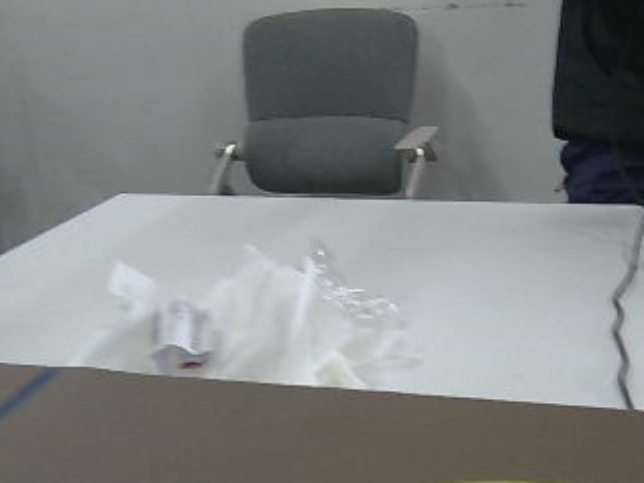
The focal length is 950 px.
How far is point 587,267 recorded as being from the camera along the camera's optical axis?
87.1 centimetres

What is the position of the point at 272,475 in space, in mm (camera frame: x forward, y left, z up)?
(452, 24, -113)

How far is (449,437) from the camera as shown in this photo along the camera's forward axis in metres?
0.470

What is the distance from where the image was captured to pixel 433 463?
1.467 ft

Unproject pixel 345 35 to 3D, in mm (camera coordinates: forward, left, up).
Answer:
(1731, -44, 365)

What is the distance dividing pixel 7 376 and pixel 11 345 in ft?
0.685

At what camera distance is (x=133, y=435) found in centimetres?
50.4

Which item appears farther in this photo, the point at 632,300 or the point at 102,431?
the point at 632,300

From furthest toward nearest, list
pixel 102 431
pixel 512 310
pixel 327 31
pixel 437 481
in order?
1. pixel 327 31
2. pixel 512 310
3. pixel 102 431
4. pixel 437 481

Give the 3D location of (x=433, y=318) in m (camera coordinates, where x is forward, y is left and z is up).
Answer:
(0.788, -0.093, -0.065)

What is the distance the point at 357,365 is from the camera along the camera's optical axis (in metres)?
0.692

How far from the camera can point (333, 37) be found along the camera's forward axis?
5.690ft

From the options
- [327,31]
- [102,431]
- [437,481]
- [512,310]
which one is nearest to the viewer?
[437,481]

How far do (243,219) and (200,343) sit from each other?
1.434ft

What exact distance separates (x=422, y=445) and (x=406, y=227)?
560 mm

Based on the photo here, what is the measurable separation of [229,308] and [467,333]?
0.196 meters

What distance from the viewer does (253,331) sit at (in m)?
0.676

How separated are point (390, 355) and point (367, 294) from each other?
0.395ft

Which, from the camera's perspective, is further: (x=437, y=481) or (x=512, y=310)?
(x=512, y=310)

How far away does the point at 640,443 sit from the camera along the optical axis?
44.5 cm

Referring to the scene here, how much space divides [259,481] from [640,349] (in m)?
0.389

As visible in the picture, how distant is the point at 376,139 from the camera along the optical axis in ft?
5.584
